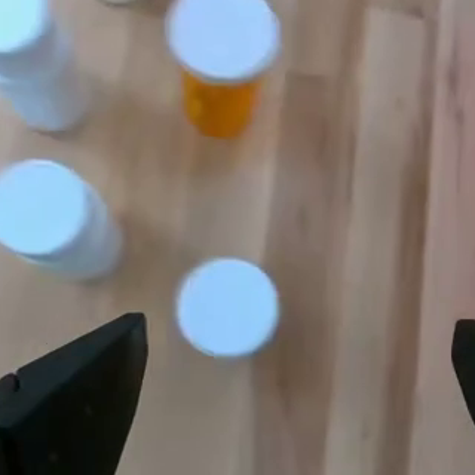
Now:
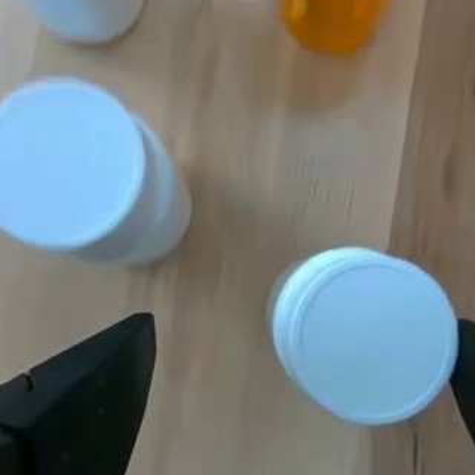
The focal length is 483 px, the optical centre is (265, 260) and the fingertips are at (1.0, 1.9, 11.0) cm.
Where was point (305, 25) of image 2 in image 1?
[201, 119]
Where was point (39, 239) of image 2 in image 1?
[26, 249]
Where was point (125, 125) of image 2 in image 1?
[75, 187]
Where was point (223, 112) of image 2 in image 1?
[146, 176]
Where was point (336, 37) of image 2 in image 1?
[222, 127]
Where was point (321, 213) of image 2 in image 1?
[214, 242]
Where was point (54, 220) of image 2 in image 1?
[34, 239]
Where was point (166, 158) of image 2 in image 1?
[104, 206]
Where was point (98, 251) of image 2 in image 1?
[60, 259]
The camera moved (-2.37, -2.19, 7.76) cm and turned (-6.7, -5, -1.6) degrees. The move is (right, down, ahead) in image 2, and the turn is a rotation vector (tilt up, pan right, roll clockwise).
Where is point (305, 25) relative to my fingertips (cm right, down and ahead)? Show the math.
In image 1: (201, 119)
Lens distortion: small
With the camera's turn undone = (201, 119) rotated by (6.7, 5, 1.6) degrees = (247, 55)
Shift in x = 247 − 305 = -58 px
Pixels from centre = 247 − 265 = -18 px
Depth = (focal length × move right − pixels from centre × move ahead) / shift = (483 × (-2.37) − (-18) × 7.76) / (-58) = (-1144.71 − (-139.68)) / (-58) = -1005.03 / (-58) = 17.3 cm
Right of the camera = (x − centre x) × depth / focal length = (305 − 265) × 17.3 / 483 = 1.4 cm
Down from the camera = (y − centre y) × depth / focal length = (25 − 260) × 17.3 / 483 = -8.4 cm
Offset = (right, down, depth) − fingertips = (1.4, -8.4, 17.3) − (1.0, 1.9, 11.0) = (0.4, -10.3, 6.3) cm
Would the fingertips close on that exact spot? no
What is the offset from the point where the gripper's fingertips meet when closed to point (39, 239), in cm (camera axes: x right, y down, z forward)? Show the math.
In image 1: (26, 249)
Lens distortion: small
With the camera's turn undone = (26, 249) rotated by (6.7, 5, 1.6) degrees = (76, 188)
Shift in y = 188 − 239 = -51 px
Pixels from centre = 188 − 260 = -72 px
Depth = (focal length × move down − pixels from centre × move ahead) / shift = (483 × (-2.19) − (-72) × 7.76) / (-51) = (-1057.77 − (-558.72)) / (-51) = -499.05 / (-51) = 9.8 cm
Right of the camera = (x − centre x) × depth / focal length = (39 − 265) × 9.8 / 483 = -4.6 cm
Down from the camera = (y − centre y) × depth / focal length = (239 − 260) × 9.8 / 483 = -0.4 cm
Offset = (right, down, depth) − fingertips = (-4.6, -0.4, 9.8) − (1.0, 1.9, 11.0) = (-5.6, -2.3, -1.2) cm
Would the fingertips close on that exact spot? no
